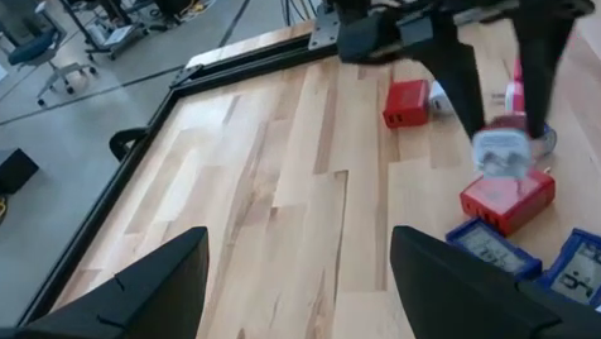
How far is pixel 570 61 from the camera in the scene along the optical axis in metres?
0.475

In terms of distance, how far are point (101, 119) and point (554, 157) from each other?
11.679 feet

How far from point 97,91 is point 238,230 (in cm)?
405.6

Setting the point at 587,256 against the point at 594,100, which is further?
the point at 594,100

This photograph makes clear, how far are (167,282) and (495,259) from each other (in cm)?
30.7

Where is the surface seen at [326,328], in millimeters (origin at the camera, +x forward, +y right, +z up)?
(341, 21, -131)

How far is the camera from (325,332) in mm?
339

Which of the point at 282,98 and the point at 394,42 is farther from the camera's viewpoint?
the point at 282,98

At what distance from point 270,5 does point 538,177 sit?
149.64 inches

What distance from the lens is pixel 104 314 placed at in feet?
0.193

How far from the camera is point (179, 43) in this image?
4.000 m

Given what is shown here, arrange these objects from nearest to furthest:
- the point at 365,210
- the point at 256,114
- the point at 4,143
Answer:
the point at 365,210 < the point at 256,114 < the point at 4,143

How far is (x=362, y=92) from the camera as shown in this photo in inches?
22.76

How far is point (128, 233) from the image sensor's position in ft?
1.743

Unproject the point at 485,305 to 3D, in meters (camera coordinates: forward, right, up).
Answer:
(0.071, 0.031, -0.023)

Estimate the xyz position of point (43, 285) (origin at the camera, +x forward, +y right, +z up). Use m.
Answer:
(0.489, -0.326, -0.147)

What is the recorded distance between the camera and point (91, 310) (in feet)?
0.195

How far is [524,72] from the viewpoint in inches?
9.40

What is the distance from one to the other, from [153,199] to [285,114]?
228 mm

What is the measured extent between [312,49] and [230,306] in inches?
17.93

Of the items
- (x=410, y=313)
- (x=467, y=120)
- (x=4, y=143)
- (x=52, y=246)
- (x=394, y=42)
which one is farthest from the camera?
(x=4, y=143)

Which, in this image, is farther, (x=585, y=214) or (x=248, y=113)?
(x=248, y=113)

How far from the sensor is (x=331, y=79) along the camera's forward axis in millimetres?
634
